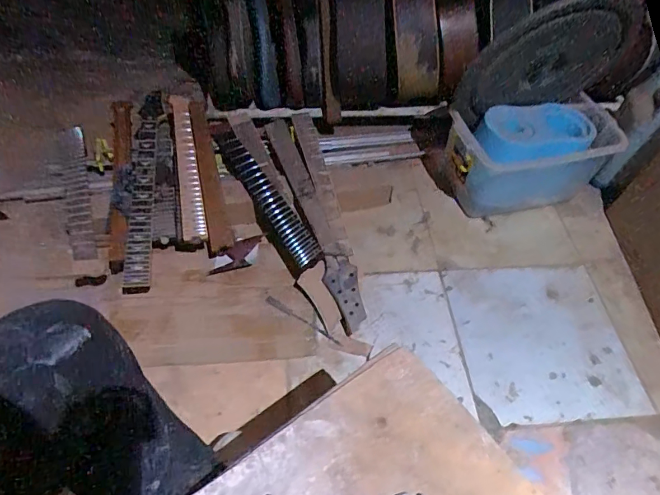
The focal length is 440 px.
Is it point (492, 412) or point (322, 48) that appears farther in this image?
point (322, 48)

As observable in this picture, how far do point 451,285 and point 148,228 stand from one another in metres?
0.760

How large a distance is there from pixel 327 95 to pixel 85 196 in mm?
730

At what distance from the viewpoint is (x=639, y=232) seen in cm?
119.5

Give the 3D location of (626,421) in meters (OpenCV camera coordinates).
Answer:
(0.637, 0.373, 0.947)

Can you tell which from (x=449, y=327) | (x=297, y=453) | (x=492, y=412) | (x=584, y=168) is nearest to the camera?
(x=297, y=453)

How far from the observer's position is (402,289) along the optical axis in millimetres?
1105

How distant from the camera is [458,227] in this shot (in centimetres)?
122.6

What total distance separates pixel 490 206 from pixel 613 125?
1.303 ft

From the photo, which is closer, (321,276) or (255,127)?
(321,276)

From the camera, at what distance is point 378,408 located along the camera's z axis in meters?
0.554

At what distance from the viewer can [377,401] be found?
1.833 feet

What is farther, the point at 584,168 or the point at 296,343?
the point at 584,168

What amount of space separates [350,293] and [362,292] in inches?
2.04

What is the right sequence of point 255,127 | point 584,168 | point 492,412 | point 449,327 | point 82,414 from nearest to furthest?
point 82,414, point 492,412, point 449,327, point 584,168, point 255,127

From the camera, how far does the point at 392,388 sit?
57.0 centimetres

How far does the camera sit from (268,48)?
1129 millimetres

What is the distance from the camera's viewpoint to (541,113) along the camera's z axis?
1170mm

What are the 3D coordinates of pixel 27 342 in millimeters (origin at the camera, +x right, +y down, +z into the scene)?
(-256, 81, 372)

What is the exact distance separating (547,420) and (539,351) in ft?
0.520

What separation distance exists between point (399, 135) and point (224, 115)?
551 millimetres

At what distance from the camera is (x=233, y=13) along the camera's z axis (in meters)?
0.920

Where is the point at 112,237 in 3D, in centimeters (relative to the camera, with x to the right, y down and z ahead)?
(-53.1, -2.5, 107.4)
